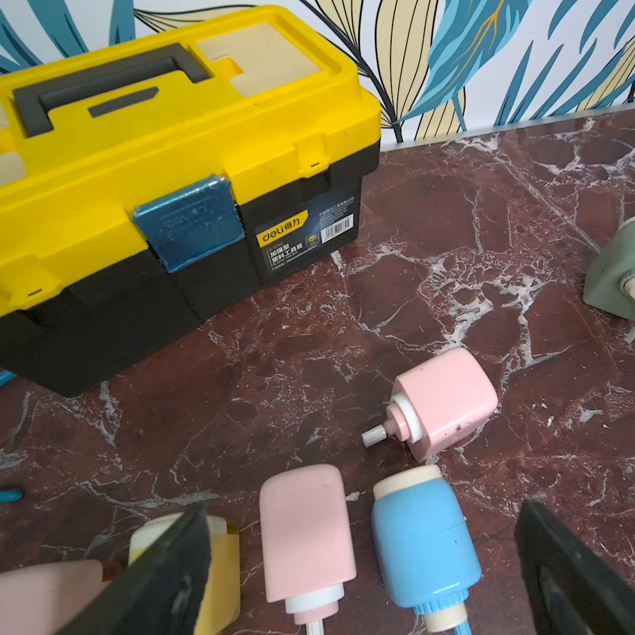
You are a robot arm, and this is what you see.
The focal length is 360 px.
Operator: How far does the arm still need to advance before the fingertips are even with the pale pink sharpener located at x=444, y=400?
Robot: 14 cm
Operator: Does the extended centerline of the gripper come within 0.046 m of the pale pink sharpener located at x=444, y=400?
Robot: No
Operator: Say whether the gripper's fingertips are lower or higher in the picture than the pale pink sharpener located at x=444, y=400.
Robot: Lower
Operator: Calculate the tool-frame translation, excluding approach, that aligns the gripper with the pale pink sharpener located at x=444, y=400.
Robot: 6 cm to the right / 8 cm down
